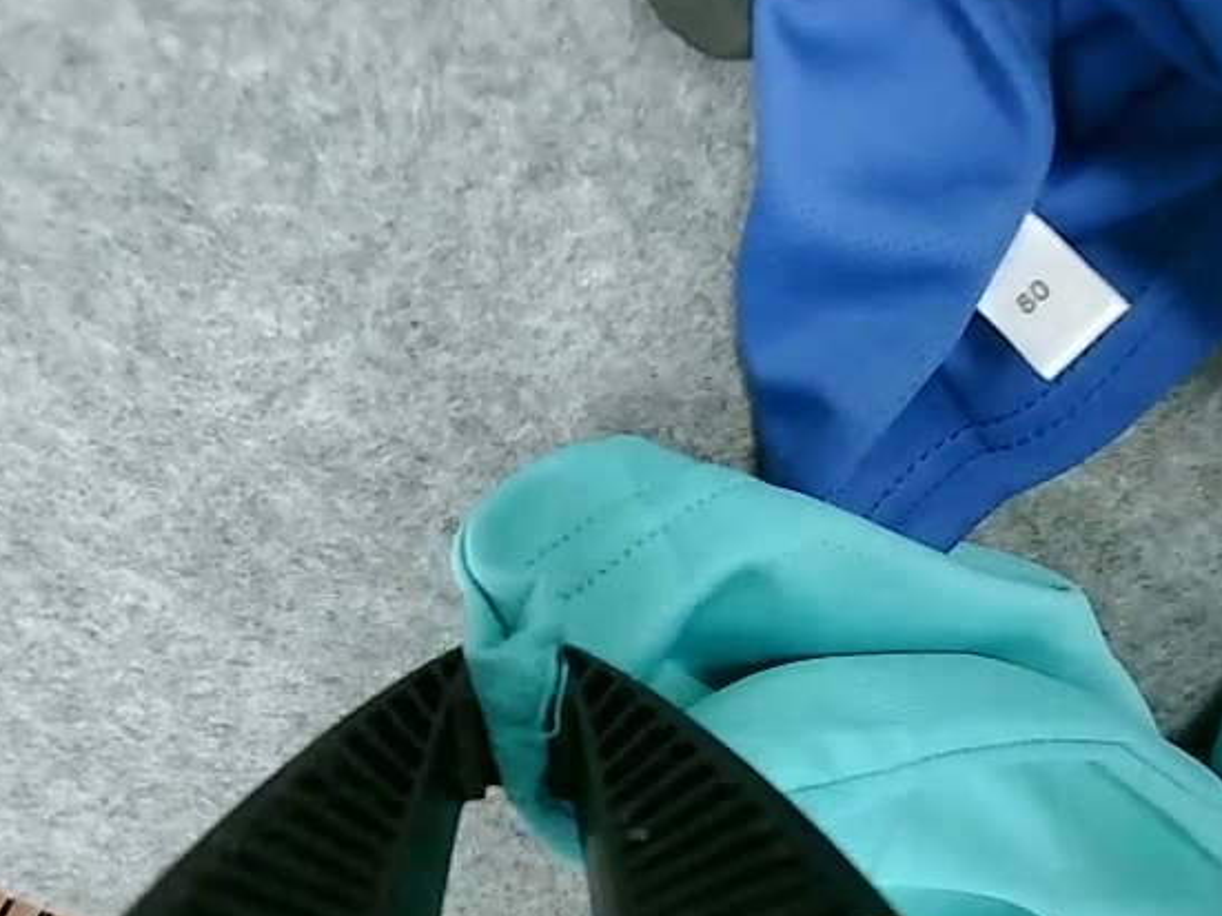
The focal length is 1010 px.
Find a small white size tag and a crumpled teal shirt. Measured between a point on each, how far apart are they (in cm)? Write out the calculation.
Small white size tag: at (1052, 309), depth ~ 13.8 cm
Crumpled teal shirt: at (854, 650), depth ~ 16.1 cm
Difference in the image plane ~ 5.4 cm
Depth difference = 16.1 - 13.8 = 2.3 cm
Total distance = sqrt(difference in the image plane**2 + depth difference**2) = sqrt(5.4**2 + 2.3**2) = 5.9 cm
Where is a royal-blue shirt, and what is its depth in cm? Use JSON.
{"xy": [921, 140], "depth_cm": 13.4}
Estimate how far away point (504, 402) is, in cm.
16.9
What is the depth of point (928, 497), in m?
0.171
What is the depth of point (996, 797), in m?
0.166
